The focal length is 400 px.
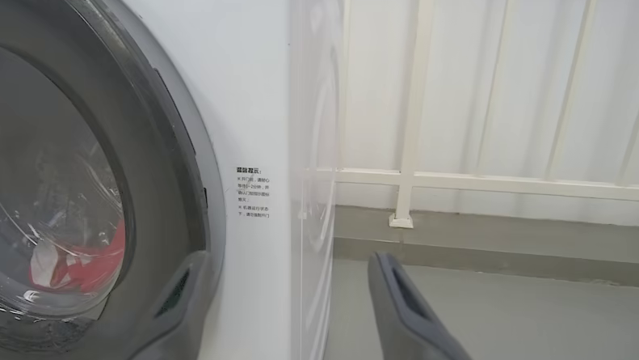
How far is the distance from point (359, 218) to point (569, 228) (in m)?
0.66

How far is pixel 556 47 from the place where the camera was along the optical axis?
3.973 feet

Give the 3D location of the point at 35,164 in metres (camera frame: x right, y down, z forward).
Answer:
(-0.362, -0.022, 0.472)

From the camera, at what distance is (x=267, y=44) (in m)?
0.31

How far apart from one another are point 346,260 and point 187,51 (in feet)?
3.25

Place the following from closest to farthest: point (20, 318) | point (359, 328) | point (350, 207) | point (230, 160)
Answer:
1. point (230, 160)
2. point (20, 318)
3. point (359, 328)
4. point (350, 207)

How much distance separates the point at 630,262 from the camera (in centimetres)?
112.5

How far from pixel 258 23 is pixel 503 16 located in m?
1.11

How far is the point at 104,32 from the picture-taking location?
0.28 m

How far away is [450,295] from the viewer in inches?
42.18

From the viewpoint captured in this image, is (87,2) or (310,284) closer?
(87,2)

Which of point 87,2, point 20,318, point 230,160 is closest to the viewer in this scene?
point 87,2

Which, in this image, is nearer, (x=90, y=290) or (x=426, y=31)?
(x=90, y=290)

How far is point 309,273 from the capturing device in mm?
462

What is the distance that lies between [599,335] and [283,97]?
1.00m

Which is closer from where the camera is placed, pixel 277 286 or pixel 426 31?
pixel 277 286

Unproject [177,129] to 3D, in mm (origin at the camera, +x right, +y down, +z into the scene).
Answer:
(-109, -39, 298)

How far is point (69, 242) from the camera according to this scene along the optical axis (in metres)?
0.50

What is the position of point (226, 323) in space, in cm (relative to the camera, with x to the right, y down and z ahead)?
(-9.8, 15.0, 39.5)

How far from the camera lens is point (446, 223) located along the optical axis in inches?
53.38

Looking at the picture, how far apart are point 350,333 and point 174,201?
2.305ft

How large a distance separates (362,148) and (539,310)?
0.69m

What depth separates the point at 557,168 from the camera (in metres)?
1.26
